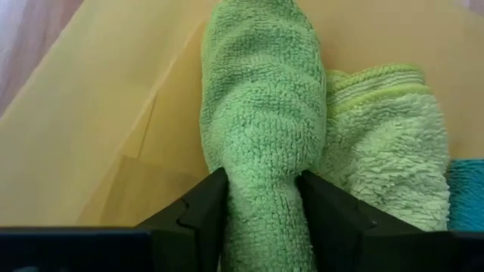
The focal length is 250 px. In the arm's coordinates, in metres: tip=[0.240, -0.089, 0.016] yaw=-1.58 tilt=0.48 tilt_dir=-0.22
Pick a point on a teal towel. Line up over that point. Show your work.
Teal towel: at (468, 197)
Spot straight below the gripper: (266, 180)
Offset right in the image ≈ 0.114 m
Offset up in the image ≈ -0.012 m
Image right, in the arm's axes = (cos(yaw), sin(yaw)) = (cos(-1.58), sin(-1.58)) = (-0.009, -1.000)
Image up, in the arm's axes = (-sin(yaw), cos(yaw)) = (1.000, -0.009)
Move = offset right · image right + offset up · image up = 0.114 · (-0.009, -1.000) + (-0.012) · (1.000, -0.009) = (-0.013, -0.114) m
Target = tip + move = (0.240, -0.089) + (-0.013, -0.114) = (0.227, -0.203) m
Length of the move = √((-0.013)² + (-0.114)²) = 0.115 m
Already lined up (within 0.02 m)? 0.115 ≥ 0.02, so no
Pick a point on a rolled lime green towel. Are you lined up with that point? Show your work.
Rolled lime green towel: at (260, 113)
Spot straight below the gripper: (266, 180)
Offset right in the image ≈ -0.004 m
Offset up in the image ≈ 0.027 m
Image right, in the arm's axes = (cos(yaw), sin(yaw)) = (cos(-1.58), sin(-1.58)) = (-0.009, -1.000)
Image up, in the arm's axes = (-sin(yaw), cos(yaw)) = (1.000, -0.009)
Move = offset right · image right + offset up · image up = -0.004 · (-0.009, -1.000) + 0.027 · (1.000, -0.009) = (0.027, 0.004) m
Target = tip + move = (0.240, -0.089) + (0.027, 0.004) = (0.267, -0.085) m
Length of the move = √(0.027² + 0.004²) = 0.027 m
Lined up (within 0.02 m)? 0.027 ≥ 0.02, so no
